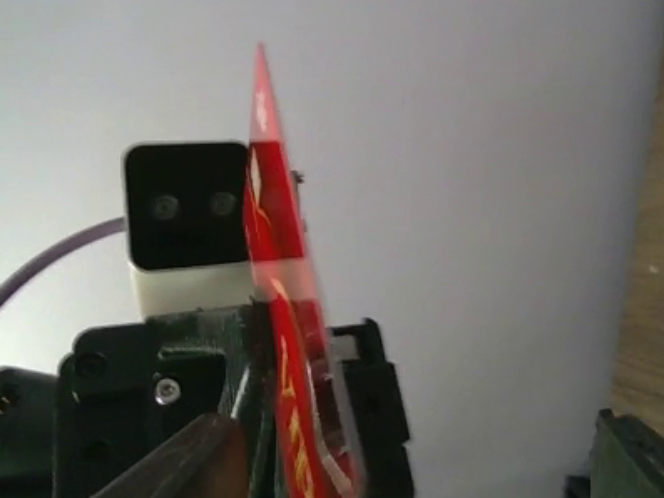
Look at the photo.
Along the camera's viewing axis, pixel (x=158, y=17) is 72.1 cm out.
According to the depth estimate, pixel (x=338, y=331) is 23.1 cm from the camera.
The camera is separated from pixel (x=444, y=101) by 73.0 cm.
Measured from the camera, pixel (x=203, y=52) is 72.3 cm away.
